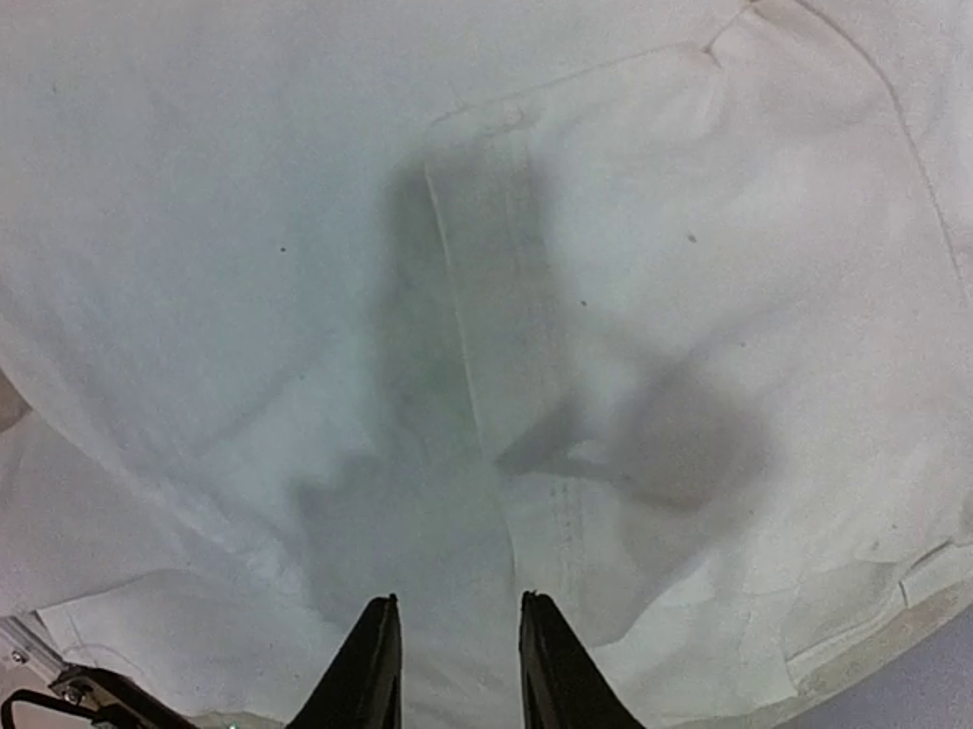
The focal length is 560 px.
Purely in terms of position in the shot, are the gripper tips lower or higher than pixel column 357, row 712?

Higher

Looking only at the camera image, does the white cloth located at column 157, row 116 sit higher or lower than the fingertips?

Higher

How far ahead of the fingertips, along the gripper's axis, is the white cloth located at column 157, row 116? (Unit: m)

Approx. 0.071 meters

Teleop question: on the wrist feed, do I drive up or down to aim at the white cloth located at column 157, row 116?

Up

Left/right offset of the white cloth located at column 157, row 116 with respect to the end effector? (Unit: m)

0.076 meters left

